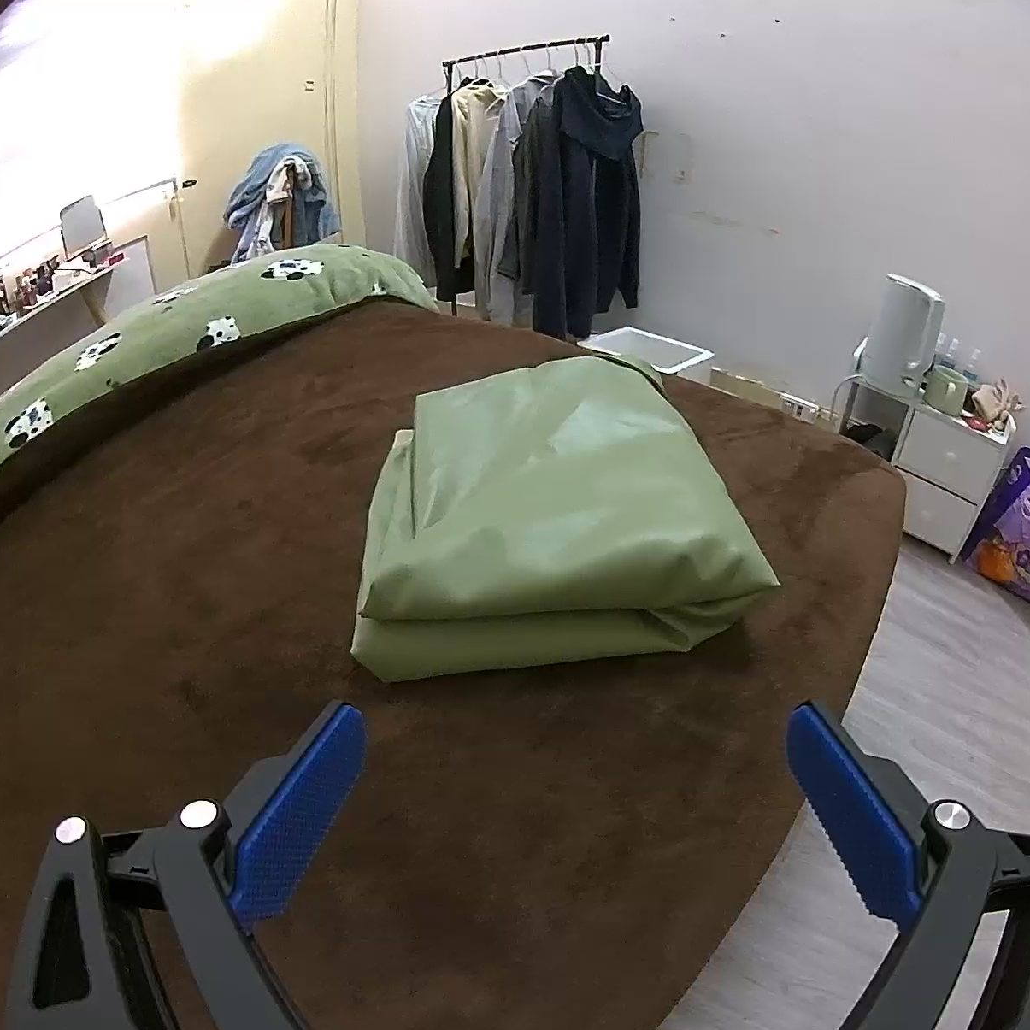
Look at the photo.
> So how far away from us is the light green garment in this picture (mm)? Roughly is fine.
Around 326mm
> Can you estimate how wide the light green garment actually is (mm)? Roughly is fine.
Around 269mm
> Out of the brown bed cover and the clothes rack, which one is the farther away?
The clothes rack
